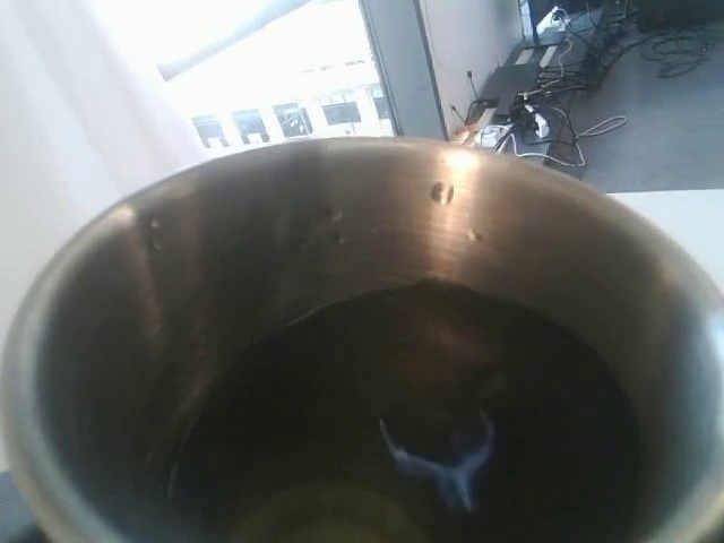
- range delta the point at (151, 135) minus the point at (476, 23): -6.1 ft
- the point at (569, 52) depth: 9.0 ft
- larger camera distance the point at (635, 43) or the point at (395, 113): The point at (635, 43)
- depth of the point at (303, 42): 7.8 ft
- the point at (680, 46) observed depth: 8.2 ft
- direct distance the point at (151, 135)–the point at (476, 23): 7.2 ft
